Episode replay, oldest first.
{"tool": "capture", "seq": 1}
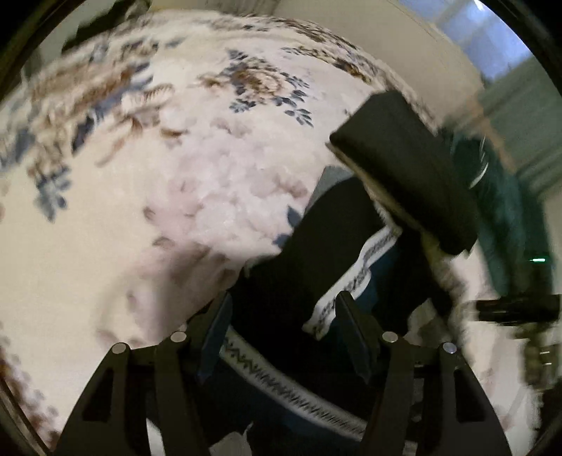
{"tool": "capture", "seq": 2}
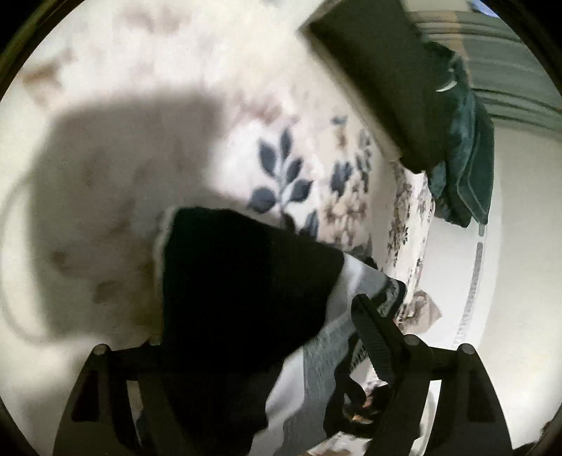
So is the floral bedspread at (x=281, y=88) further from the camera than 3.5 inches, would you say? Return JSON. {"value": true}
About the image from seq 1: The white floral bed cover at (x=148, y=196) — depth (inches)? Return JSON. {"value_in": 6.6}
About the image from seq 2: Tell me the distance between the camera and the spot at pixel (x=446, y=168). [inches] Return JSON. {"value_in": 23.4}
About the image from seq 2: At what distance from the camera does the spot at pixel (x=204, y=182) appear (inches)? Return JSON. {"value_in": 5.3}
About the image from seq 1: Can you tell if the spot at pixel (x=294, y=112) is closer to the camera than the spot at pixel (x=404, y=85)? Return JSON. {"value": true}
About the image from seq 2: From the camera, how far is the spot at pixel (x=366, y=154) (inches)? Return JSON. {"value_in": 11.4}
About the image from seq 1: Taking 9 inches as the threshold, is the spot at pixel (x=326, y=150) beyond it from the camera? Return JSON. {"value": true}
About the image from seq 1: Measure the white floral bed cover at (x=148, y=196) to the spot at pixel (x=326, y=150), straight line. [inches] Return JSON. {"value_in": 9.5}
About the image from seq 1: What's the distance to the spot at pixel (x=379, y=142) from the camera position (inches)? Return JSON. {"value_in": 10.3}
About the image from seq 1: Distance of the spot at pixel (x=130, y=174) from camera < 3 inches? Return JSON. {"value": false}
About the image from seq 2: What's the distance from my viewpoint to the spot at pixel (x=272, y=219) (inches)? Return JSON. {"value_in": 7.3}
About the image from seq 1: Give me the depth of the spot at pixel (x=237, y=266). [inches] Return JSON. {"value_in": 7.2}
